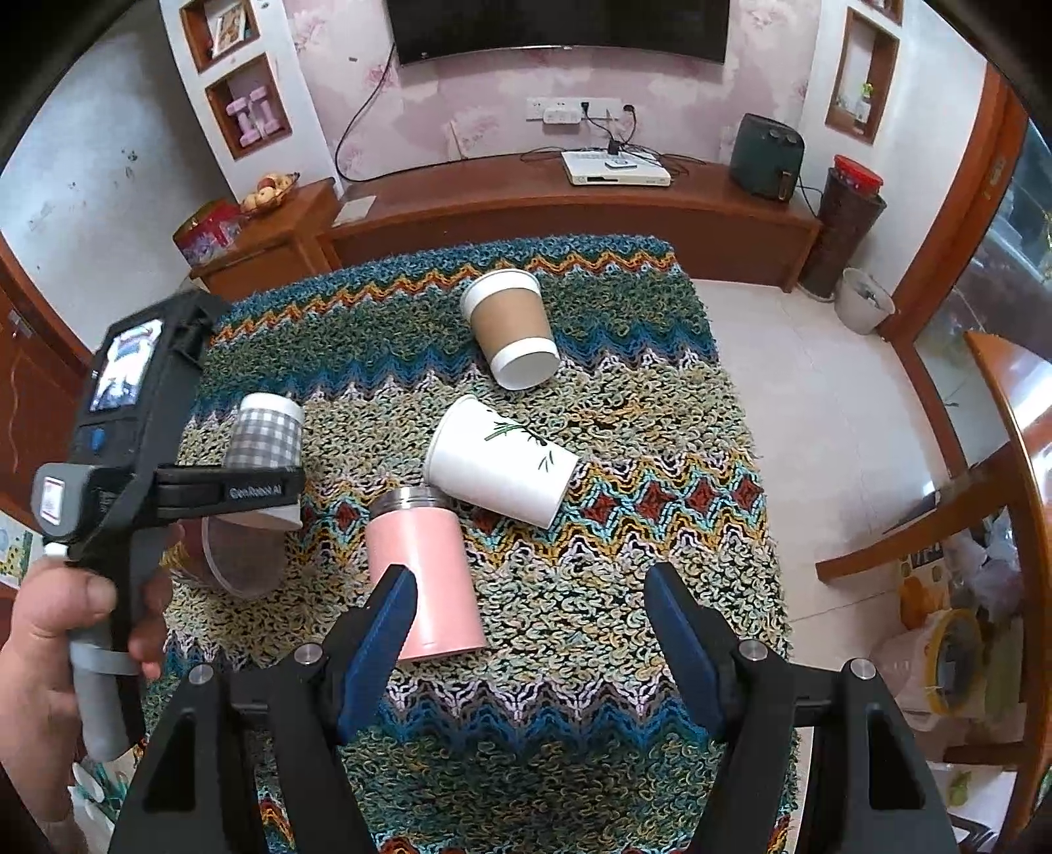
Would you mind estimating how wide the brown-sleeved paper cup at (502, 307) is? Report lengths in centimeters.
6 cm.

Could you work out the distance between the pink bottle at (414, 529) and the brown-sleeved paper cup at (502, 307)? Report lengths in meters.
0.18 m.

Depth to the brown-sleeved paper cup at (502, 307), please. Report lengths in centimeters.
30 cm.

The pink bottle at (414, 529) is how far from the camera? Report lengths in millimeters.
228 mm.

